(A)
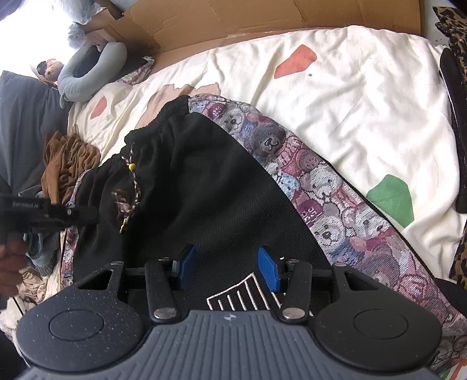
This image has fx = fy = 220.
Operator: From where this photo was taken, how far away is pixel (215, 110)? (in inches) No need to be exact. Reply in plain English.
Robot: Maybe 11 inches.
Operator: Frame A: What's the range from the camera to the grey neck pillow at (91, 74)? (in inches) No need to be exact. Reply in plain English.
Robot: Depth: 20 inches.
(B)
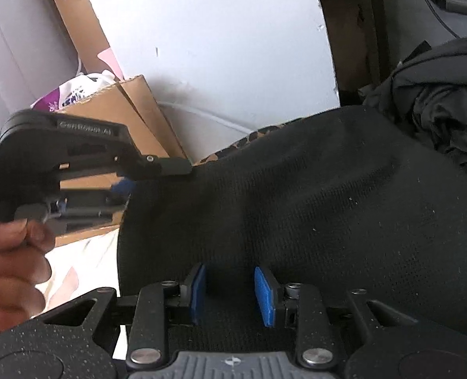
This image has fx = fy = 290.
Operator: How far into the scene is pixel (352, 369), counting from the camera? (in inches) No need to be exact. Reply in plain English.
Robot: It's 2 inches away.
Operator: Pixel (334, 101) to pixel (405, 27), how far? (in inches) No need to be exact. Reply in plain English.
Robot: About 10 inches, straight-line.
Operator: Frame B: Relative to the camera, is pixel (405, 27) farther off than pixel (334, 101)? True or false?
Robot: True
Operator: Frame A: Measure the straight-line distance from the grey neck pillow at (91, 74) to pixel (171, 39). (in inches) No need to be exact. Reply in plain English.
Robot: It's about 11 inches.
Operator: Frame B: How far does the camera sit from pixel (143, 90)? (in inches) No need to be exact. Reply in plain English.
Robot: I'd estimate 12 inches.
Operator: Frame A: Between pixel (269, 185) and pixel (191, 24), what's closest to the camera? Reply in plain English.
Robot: Pixel (269, 185) is the nearer one.
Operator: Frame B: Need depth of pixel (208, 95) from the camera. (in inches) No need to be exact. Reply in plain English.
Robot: Close to 13 inches.
